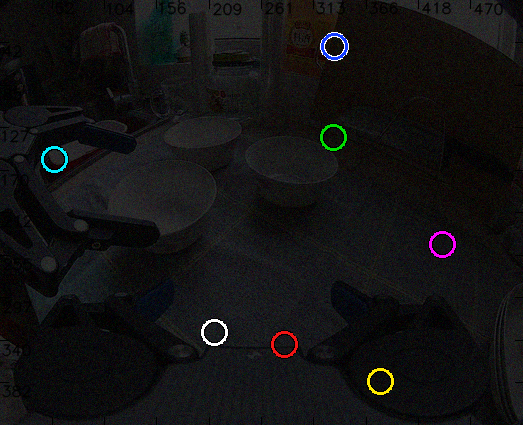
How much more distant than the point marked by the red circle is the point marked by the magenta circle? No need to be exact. 70 millimeters
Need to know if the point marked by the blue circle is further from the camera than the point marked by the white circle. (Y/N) Y
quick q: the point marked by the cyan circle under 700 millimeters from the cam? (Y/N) Y
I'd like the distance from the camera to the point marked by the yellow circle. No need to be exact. 41 millimeters
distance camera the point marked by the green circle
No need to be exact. 435 millimeters
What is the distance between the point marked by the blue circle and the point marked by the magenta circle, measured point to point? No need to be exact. 337 millimeters
